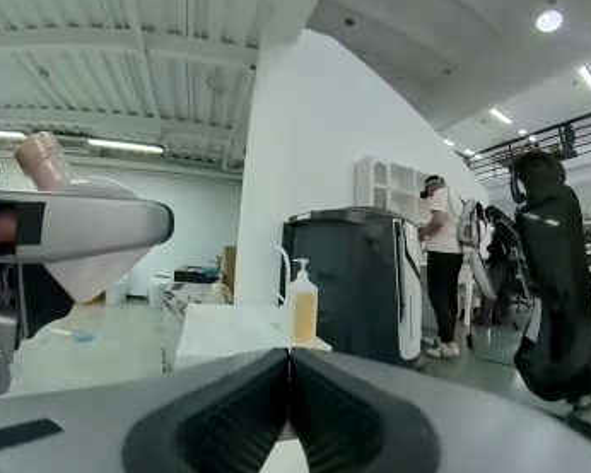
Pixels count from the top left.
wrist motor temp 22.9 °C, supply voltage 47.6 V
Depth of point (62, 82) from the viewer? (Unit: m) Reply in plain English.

Roughly 2.16 m.

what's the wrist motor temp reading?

22.9 °C

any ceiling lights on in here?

Yes, several are lit

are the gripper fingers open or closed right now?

Closed, or very nearly

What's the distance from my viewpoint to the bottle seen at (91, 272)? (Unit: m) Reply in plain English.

0.12 m from the camera.

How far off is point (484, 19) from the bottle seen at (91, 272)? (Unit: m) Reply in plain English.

Somewhere around 7.35 m.

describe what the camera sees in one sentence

A wide view of a bright workshop-like space with a pump bottle on a white surface, a big dark cabinet-like unit behind it, a person standing to the right, and robot parts around the edges.

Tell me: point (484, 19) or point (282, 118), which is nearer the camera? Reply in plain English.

Going with point (282, 118).

